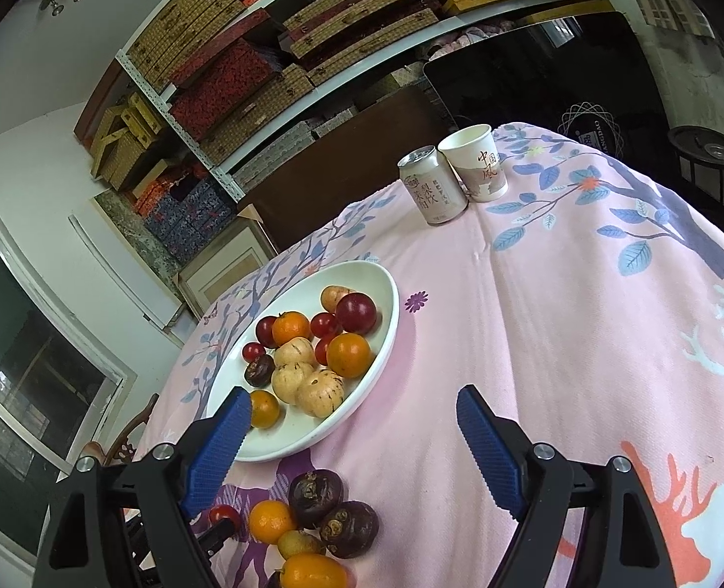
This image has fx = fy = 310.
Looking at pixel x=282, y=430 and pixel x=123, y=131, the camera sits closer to pixel x=282, y=430.
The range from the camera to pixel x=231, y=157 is 111 centimeters.
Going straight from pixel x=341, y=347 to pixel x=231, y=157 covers 119 centimeters.
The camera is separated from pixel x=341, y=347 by 24 centimeters.
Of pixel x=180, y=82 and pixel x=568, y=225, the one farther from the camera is pixel x=180, y=82.
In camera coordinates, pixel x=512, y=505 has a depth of 6 centimeters.
